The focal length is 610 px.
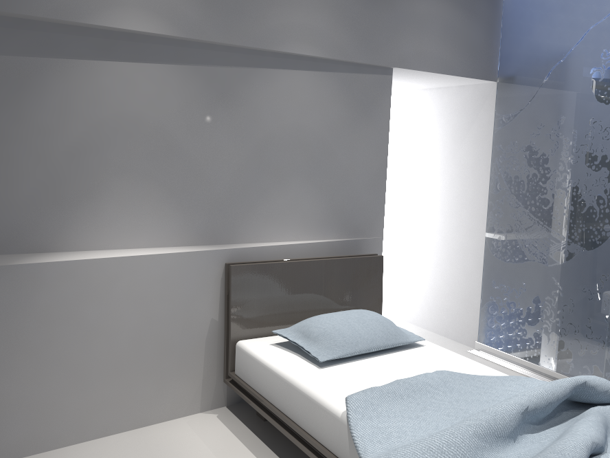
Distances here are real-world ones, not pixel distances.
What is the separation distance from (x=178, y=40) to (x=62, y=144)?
80cm

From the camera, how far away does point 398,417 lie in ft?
7.61

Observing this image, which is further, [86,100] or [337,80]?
[337,80]

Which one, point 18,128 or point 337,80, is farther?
point 337,80

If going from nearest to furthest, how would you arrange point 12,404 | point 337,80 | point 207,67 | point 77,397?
point 12,404 < point 77,397 < point 207,67 < point 337,80

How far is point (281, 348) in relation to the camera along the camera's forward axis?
3178 millimetres

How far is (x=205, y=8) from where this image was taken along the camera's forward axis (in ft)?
10.3

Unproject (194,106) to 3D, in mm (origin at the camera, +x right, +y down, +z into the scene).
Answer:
(-597, -656, 3263)

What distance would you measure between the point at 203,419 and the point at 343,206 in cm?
151

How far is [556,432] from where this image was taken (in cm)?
225

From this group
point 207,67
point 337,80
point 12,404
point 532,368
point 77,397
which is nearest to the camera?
point 12,404

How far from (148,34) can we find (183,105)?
0.40 meters

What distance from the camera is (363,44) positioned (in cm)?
372

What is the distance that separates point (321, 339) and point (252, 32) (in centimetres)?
168

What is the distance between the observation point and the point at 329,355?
296cm

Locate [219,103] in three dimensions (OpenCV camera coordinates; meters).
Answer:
(-0.47, -0.69, 3.33)

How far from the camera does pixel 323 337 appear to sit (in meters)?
3.05

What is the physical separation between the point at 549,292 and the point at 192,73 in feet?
8.78

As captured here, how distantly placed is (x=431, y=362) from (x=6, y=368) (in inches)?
78.3

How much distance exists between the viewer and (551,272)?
159 inches

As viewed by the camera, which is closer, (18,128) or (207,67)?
(18,128)

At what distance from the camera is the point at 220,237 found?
3.44 metres

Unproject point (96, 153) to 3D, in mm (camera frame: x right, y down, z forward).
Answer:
(-1043, -380, 3038)
